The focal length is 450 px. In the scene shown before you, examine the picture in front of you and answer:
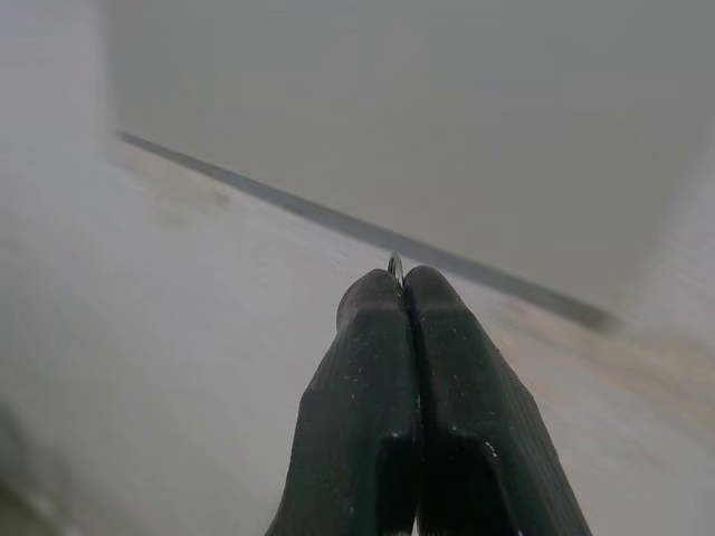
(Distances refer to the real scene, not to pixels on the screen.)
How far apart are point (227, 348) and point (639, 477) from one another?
0.263m

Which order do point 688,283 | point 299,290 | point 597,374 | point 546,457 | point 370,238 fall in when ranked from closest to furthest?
point 546,457 < point 688,283 < point 597,374 < point 370,238 < point 299,290

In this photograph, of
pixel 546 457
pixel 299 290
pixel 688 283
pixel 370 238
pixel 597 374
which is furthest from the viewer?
pixel 299 290

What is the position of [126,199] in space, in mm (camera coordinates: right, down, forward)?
(-168, -47, 330)

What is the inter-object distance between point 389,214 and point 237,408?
0.225m

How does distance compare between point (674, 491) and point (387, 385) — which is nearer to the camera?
point (387, 385)

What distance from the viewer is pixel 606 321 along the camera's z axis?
0.618ft

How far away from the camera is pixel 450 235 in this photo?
20.7 cm

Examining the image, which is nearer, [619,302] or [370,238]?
[619,302]

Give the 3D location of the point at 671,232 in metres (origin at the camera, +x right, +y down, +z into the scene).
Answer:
(0.115, -0.011, 0.165)

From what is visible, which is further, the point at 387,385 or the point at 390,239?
the point at 390,239

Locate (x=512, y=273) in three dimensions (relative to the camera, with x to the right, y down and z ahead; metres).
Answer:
(0.068, 0.004, 0.200)

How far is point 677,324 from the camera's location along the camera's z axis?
0.578 ft

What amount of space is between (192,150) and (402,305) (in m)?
0.235

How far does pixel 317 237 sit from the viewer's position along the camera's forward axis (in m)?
0.251

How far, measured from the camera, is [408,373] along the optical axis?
64 millimetres

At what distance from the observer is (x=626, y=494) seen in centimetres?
21.5

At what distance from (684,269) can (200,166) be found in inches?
9.89

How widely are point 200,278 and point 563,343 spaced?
23.8cm

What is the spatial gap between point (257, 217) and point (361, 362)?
0.715 feet

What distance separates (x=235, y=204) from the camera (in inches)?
10.86

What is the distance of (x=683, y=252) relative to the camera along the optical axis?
16.6 cm

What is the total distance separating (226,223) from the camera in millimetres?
287
